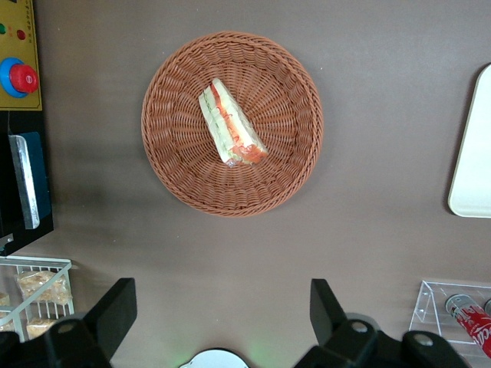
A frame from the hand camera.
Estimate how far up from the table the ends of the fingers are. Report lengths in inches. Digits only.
15.5
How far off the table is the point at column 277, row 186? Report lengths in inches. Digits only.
1.5
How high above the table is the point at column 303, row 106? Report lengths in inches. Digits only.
1.5
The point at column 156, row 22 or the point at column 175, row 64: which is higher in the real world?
point at column 175, row 64
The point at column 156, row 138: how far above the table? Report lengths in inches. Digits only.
1.4
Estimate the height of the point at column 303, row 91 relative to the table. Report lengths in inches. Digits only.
1.9
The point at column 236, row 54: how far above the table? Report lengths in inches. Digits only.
1.0
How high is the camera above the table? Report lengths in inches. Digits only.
21.0
